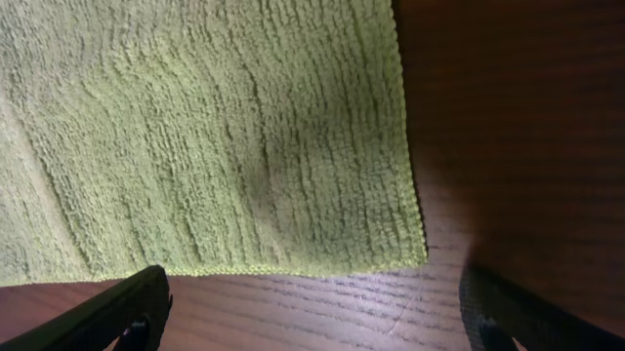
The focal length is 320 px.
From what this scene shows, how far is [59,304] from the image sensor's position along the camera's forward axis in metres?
0.20

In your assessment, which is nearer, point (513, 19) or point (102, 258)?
point (513, 19)

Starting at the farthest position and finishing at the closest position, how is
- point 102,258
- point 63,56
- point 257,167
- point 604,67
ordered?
point 102,258 > point 63,56 > point 257,167 > point 604,67

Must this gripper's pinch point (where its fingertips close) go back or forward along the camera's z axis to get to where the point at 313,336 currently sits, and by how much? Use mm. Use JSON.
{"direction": "forward", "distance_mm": 30}

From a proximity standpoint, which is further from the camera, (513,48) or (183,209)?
(183,209)

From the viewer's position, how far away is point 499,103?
82 millimetres

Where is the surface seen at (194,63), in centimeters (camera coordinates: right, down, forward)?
(-4.1, -4.0, 11.3)

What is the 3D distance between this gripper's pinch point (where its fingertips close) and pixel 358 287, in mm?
25

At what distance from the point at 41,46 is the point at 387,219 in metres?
0.17

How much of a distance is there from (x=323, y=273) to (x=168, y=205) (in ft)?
0.23

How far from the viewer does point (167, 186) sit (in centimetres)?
13.2

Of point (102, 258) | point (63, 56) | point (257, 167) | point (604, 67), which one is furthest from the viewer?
point (102, 258)

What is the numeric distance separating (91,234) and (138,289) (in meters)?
0.10

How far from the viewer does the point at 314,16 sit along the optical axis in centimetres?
9.5

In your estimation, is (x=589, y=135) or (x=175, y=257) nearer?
(x=589, y=135)

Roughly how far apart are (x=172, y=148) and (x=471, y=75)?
0.11m

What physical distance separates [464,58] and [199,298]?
0.14 metres

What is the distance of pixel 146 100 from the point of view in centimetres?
12.5

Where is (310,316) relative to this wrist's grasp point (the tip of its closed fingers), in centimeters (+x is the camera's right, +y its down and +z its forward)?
(0.0, 2.1, 2.8)

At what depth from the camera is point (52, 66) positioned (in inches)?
5.59

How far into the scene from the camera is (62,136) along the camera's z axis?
15.0 centimetres

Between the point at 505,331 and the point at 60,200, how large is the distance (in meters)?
0.20

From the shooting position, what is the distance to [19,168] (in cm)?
17.0

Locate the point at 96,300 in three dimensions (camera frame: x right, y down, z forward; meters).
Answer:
(-0.049, 0.029, 0.072)

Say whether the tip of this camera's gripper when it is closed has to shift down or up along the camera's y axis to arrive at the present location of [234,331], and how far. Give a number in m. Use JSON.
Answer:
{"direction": "down", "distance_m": 0.036}

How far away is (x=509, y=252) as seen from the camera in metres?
0.09

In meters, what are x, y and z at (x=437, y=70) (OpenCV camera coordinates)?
(0.035, -0.028, 0.086)
